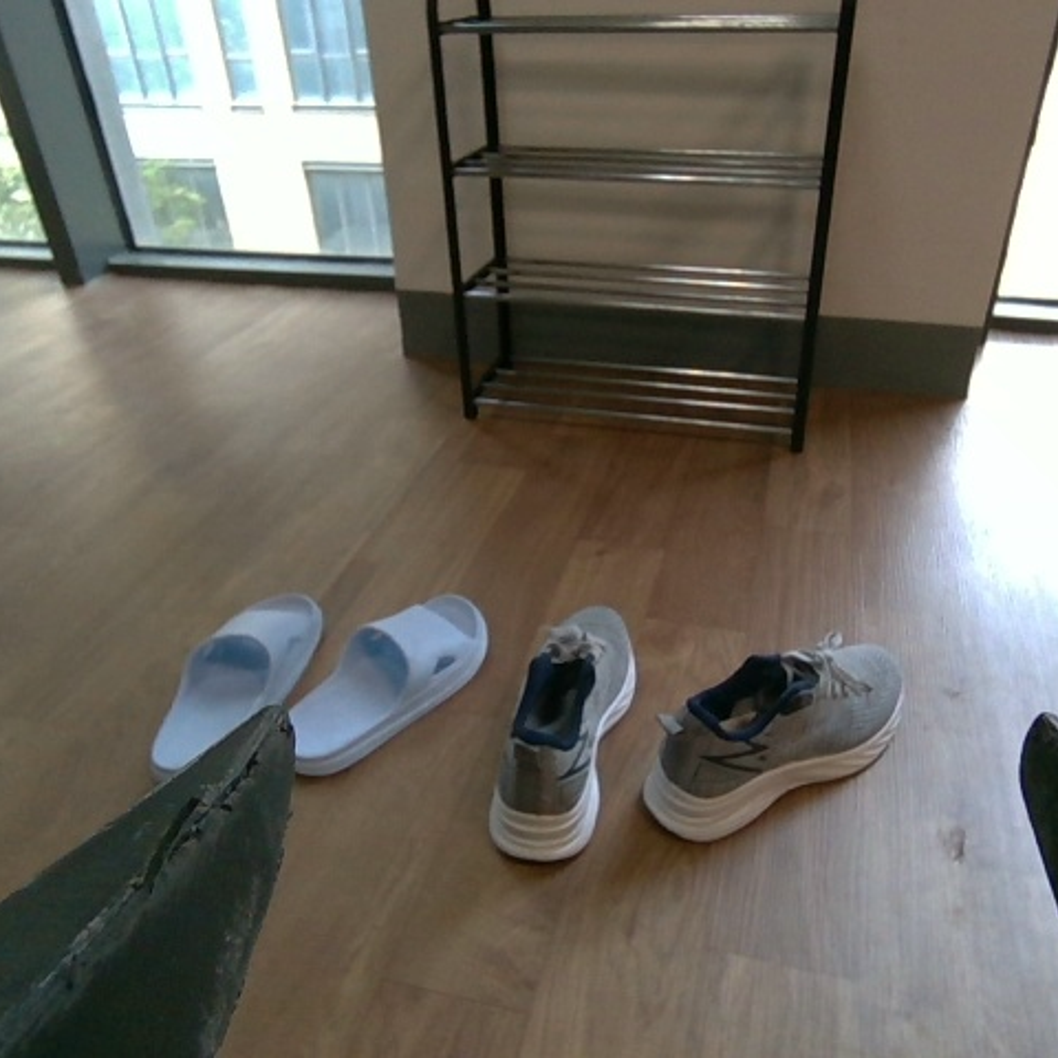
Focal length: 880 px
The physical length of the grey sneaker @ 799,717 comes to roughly 9.7 inches.
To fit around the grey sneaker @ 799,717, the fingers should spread 4.2 inches.
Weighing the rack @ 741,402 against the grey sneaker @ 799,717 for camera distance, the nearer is the grey sneaker.
